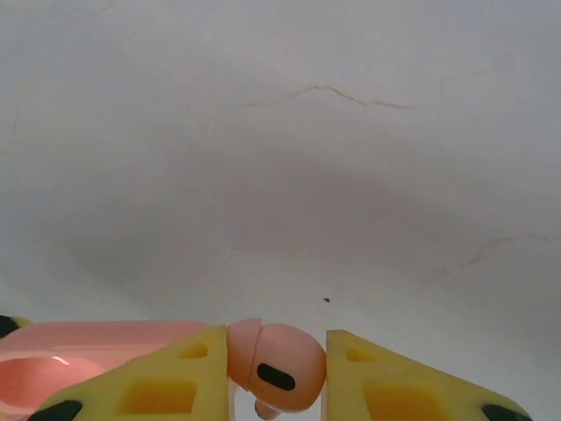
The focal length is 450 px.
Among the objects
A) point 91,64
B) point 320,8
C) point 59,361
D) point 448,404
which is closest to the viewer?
point 448,404

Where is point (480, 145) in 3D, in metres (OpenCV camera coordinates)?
(0.126, -0.041, 0.284)

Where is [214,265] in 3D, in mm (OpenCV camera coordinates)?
(-43, 35, 291)

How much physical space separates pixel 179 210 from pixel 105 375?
9.58 inches

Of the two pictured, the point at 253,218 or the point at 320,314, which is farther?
the point at 253,218

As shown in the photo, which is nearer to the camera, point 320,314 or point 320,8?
point 320,314

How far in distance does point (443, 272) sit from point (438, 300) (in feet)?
0.05

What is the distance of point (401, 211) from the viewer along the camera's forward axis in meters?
0.28

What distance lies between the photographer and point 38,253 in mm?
320

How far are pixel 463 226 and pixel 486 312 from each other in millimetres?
50

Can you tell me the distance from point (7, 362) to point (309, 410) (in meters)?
0.18

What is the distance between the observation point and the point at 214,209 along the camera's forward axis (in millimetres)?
305

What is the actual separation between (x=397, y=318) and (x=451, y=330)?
0.095 ft

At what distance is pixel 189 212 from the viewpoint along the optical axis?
308 mm

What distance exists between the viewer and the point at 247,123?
12.75 inches

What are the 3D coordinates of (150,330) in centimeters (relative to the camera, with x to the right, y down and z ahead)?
(-3.0, 2.8, 10.5)

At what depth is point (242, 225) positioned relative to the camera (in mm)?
297

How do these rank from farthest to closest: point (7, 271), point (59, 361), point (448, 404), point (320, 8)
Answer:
1. point (320, 8)
2. point (7, 271)
3. point (59, 361)
4. point (448, 404)

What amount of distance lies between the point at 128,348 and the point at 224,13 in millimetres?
330

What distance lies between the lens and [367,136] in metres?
0.30

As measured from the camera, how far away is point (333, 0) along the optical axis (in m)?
0.35

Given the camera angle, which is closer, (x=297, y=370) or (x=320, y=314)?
(x=297, y=370)

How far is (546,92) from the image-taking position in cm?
28.8
